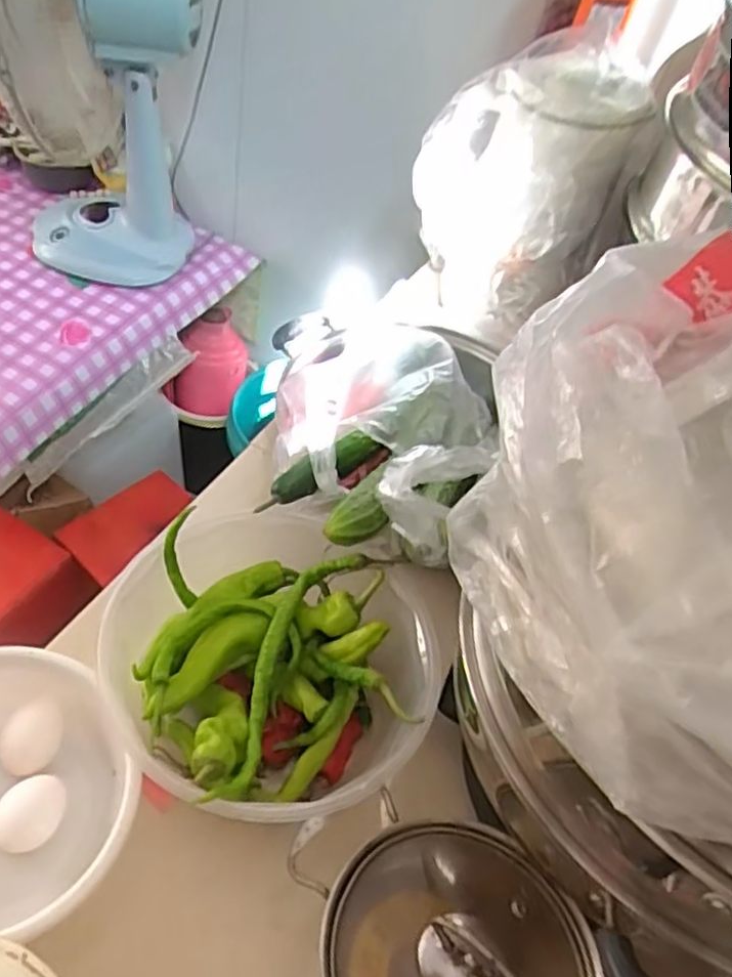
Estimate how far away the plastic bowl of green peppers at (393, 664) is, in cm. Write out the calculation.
Edge pixels: (98, 668), (442, 668)
Real span ≈ 25.7 cm
Apparent span = 442 - 98 = 344 px
Focal length ≈ 710 px
Distance from the camera = focal length × real span / apparent span = 710 × 25.7 / 344 = 53.0 cm
